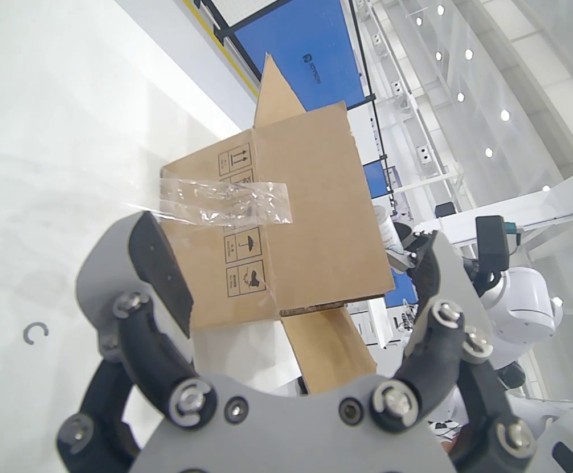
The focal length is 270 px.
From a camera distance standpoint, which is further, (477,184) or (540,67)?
(477,184)

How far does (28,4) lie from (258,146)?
0.304m

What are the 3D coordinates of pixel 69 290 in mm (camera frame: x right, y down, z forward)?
(-206, 52, 259)

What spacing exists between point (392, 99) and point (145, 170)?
7163mm

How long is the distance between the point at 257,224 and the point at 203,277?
83 millimetres

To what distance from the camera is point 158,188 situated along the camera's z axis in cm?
39.0

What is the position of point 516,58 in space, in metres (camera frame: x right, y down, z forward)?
(3.958, -3.062, 4.138)

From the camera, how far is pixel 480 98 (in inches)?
202.44

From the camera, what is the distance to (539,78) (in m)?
3.915

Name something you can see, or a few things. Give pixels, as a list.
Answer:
- small C-shaped ring (35, 331)

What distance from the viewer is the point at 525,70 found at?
4.045 m

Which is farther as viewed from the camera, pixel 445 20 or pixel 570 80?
pixel 445 20

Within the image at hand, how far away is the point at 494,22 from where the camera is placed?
167.17 inches

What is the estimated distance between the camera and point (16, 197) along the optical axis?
0.235 m

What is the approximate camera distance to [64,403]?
23.2cm

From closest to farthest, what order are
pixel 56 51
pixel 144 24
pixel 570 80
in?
pixel 56 51
pixel 144 24
pixel 570 80

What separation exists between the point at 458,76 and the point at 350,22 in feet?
15.638

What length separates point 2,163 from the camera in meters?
0.230
